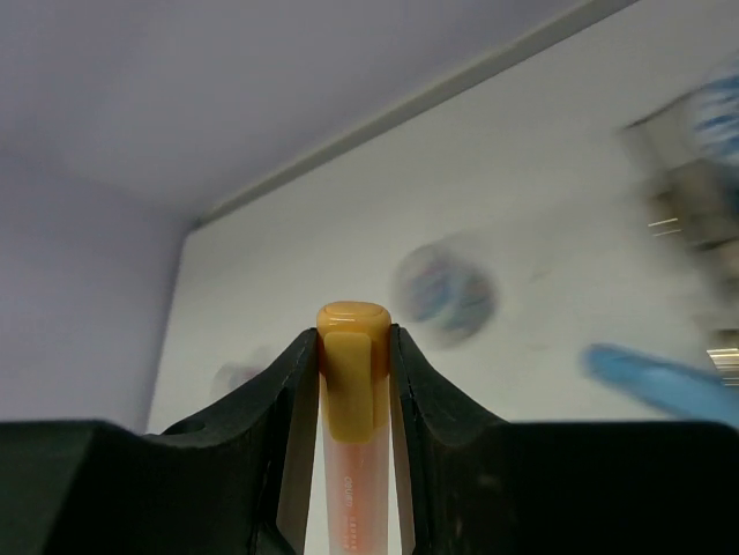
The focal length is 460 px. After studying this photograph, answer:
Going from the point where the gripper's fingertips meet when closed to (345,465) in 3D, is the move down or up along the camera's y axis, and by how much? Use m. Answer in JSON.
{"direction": "down", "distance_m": 0.044}

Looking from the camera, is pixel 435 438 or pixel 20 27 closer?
pixel 435 438

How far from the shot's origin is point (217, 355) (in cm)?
61.8

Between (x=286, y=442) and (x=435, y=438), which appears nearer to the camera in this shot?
(x=435, y=438)

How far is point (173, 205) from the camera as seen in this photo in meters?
0.753

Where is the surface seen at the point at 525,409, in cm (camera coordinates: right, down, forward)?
(10.1, 8.4, 29.8)

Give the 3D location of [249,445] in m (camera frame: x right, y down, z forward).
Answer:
(-0.016, 0.022, 0.061)

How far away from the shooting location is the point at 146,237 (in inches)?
30.65

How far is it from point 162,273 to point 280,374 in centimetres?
76.8

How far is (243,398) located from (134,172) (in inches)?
26.91

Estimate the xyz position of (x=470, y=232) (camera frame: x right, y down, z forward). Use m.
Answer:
(0.081, -0.039, 0.375)

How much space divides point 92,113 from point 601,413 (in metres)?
0.610

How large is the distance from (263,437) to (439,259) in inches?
10.35

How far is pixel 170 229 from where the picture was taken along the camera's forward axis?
2.666 ft

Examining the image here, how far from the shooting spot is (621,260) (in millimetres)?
283

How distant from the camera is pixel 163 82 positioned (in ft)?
1.591

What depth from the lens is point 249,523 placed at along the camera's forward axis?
6.4 cm

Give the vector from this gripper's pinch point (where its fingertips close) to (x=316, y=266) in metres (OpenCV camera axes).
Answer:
(-0.056, -0.035, 0.364)

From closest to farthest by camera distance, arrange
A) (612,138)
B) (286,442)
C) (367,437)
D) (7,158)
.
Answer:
(286,442) < (367,437) < (612,138) < (7,158)

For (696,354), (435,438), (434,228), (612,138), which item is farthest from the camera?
(434,228)

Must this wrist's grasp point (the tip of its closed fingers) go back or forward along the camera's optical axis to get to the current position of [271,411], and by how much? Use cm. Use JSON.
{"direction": "back", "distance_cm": 6.6}

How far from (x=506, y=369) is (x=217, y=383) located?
411 mm

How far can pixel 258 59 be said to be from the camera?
448 millimetres

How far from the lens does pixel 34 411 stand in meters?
0.631

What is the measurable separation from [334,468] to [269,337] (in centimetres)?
39.7

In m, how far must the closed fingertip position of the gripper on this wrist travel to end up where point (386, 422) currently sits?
0.030

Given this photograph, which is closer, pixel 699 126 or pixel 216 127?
pixel 699 126
